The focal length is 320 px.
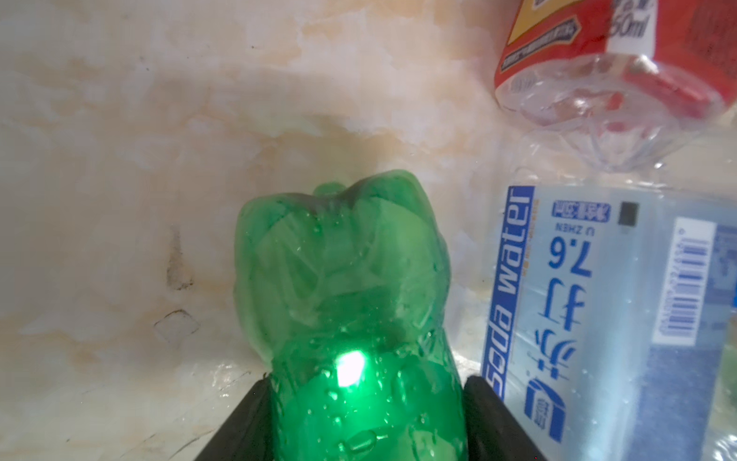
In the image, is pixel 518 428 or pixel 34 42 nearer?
pixel 518 428

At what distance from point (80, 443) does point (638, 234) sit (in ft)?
0.611

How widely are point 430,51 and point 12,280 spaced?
161 mm

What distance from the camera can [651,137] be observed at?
0.093 meters

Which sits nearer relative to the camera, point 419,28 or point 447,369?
point 447,369

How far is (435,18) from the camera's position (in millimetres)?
117

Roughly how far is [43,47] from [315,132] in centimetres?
8.6

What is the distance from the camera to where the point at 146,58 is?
101 millimetres

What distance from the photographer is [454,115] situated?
12.4 cm

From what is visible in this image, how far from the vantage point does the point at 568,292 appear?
90 millimetres

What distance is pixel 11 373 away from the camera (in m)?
0.104

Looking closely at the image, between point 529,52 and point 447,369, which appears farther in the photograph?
point 529,52

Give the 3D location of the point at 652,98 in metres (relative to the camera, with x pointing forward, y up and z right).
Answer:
(0.088, 0.035, 0.079)

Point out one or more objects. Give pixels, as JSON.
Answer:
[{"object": "soda water bottle", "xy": [594, 316]}, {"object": "bare green bottle", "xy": [339, 263]}]

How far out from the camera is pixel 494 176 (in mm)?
130

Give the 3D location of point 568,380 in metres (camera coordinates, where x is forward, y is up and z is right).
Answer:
(0.090, -0.039, 0.056)

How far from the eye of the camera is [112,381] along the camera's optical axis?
11.1 centimetres

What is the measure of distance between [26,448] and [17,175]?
87mm
